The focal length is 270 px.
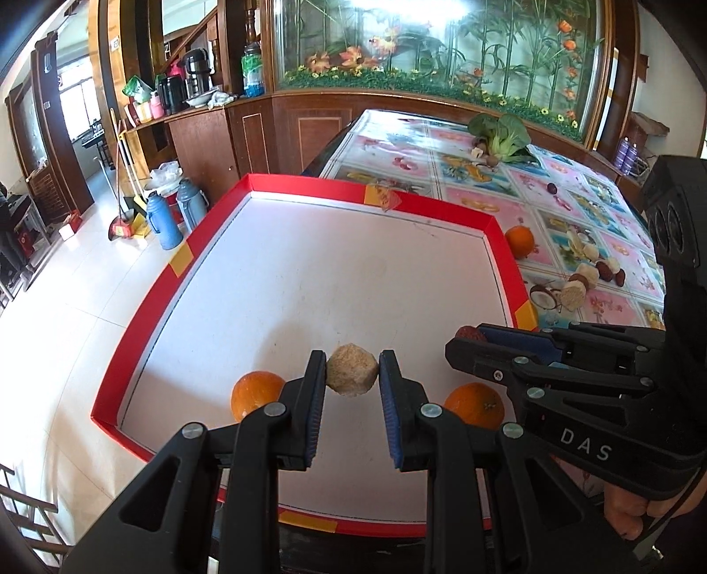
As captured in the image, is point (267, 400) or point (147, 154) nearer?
point (267, 400)

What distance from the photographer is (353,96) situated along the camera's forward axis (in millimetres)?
1061

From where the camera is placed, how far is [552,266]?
0.784ft

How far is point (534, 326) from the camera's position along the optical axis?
0.155 m

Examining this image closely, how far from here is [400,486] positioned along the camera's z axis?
4.42 inches

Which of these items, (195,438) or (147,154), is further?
(147,154)

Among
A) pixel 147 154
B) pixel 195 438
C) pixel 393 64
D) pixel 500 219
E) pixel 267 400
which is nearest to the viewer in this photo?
pixel 195 438

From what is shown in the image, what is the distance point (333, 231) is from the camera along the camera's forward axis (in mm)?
235

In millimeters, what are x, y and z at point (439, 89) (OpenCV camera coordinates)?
(436, -992, 1012)

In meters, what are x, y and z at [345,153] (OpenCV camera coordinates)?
(-0.007, -0.204, 0.367)

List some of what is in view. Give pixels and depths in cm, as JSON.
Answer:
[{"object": "red tray", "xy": [305, 189], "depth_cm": 25.7}]

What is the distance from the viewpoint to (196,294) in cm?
18.0

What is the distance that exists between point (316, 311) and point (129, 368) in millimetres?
135

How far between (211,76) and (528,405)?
181.7 cm

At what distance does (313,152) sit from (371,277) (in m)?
1.353

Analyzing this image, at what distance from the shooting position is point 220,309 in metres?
0.173

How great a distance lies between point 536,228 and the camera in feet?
0.931

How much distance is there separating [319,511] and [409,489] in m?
0.048
